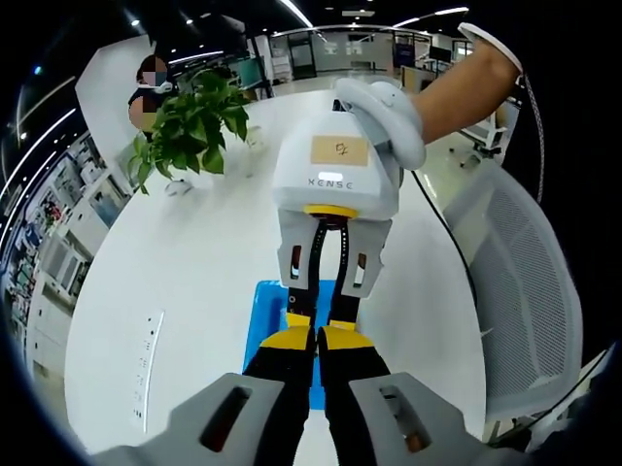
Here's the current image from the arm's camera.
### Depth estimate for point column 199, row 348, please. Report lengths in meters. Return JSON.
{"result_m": 0.263}

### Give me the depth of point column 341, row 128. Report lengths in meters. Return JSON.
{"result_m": 0.090}

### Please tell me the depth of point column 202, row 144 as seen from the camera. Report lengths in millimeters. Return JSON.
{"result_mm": 427}

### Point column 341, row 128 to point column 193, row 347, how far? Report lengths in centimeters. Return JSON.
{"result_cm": 37.1}

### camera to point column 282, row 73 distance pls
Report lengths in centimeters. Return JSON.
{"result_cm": 452.8}

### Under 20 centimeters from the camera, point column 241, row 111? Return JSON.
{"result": false}

